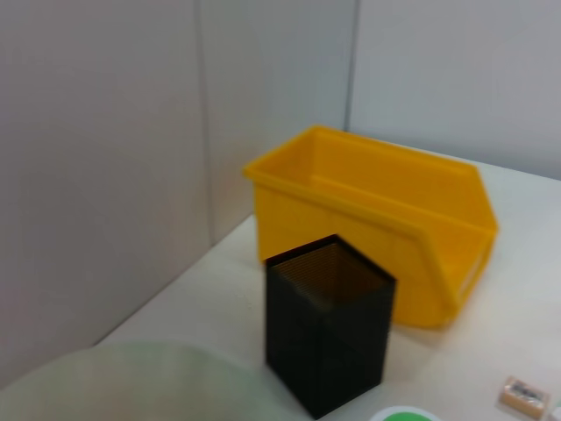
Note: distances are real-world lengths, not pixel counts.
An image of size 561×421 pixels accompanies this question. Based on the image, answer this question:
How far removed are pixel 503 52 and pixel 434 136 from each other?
15.6 cm

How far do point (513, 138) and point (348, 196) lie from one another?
1.128 feet

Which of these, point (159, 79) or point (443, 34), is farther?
point (443, 34)

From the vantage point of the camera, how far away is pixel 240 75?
558mm

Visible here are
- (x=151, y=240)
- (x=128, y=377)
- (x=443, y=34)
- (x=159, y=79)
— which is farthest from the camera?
(x=443, y=34)

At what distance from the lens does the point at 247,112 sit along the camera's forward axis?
0.591 metres

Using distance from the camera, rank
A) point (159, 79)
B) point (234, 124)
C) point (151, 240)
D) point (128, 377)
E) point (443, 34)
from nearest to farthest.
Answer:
point (128, 377)
point (159, 79)
point (151, 240)
point (234, 124)
point (443, 34)

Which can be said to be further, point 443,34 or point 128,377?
point 443,34

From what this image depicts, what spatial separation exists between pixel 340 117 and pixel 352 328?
1.779 feet

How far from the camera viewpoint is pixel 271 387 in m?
0.437

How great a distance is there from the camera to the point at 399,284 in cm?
47.5

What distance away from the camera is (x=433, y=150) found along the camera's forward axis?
0.857 m

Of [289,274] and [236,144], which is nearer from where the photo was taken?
[289,274]

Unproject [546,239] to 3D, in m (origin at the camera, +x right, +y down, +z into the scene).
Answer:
(0.320, 0.031, 0.634)

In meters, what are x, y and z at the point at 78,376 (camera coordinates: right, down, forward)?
(-0.137, 0.115, 0.377)

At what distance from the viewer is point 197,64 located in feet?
1.605

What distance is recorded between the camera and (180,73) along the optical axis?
0.471m

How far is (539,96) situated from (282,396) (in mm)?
582

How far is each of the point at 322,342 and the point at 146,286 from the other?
21.4 centimetres

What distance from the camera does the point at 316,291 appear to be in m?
0.451

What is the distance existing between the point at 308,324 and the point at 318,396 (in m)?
0.065

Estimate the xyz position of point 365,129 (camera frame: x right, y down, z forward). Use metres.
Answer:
(0.152, -0.139, 0.889)

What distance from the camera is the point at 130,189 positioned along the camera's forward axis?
45.3 centimetres
